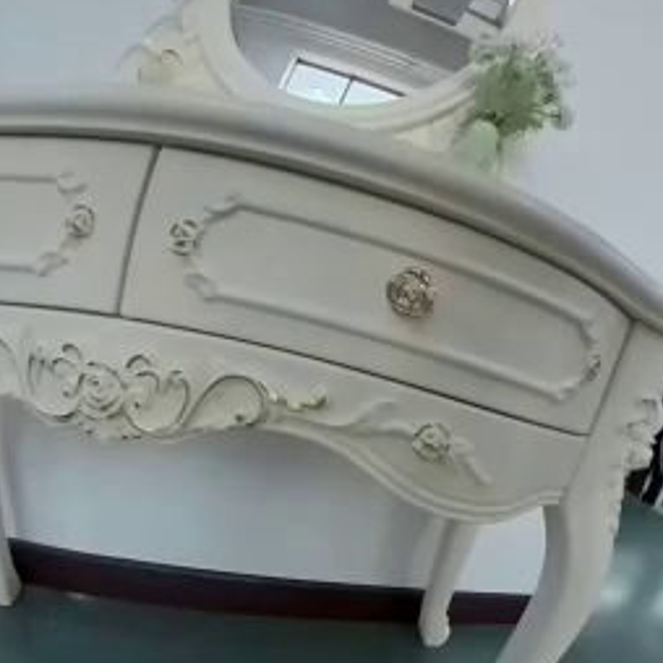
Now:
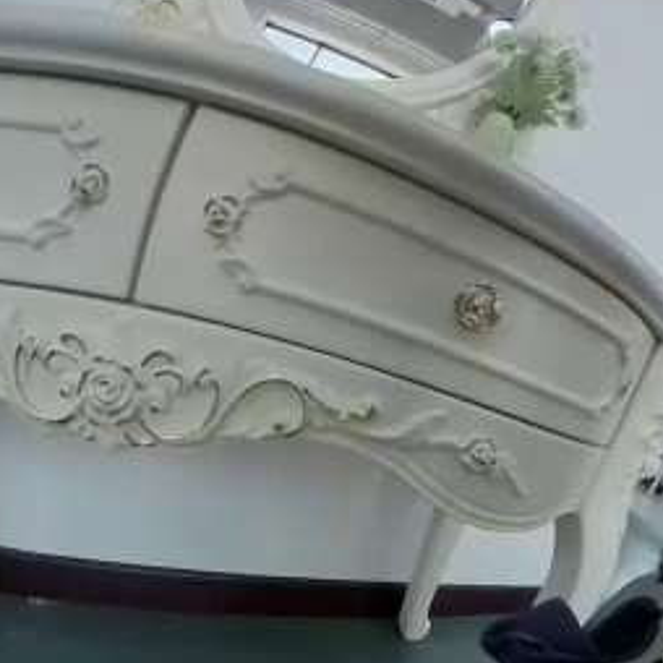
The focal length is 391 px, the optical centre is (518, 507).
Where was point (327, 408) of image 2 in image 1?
[281, 399]
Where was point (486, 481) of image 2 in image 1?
[443, 468]
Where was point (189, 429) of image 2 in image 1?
[165, 421]
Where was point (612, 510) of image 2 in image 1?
[600, 503]
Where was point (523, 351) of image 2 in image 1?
[473, 337]
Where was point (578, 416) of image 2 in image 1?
[540, 400]
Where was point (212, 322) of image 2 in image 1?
[184, 328]
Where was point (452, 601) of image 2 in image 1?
[468, 608]
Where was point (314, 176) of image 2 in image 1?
[262, 195]
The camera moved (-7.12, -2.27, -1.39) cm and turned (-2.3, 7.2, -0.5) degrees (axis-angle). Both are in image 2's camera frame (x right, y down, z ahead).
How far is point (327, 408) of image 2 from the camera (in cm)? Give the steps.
In image 1: (281, 399)
Lens distortion: too large to triangulate
Depth ≈ 23.9 cm
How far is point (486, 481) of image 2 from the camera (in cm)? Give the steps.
In image 1: (443, 468)
Lens distortion: small
With the camera's turn undone = (443, 468) rotated by (2.3, -7.2, 0.5) degrees = (390, 450)
Shift in x = 390 - 486 = -96 px
Pixels from centre = 390 - 518 = -128 px
Depth = (focal length · move right - pixels from centre · move ahead) / shift = (391 · (-7.12) - (-128) · (-1.39)) / (-96) = (-2783.92 - 177.92) / (-96) = -2961.84 / (-96) = 30.9 cm
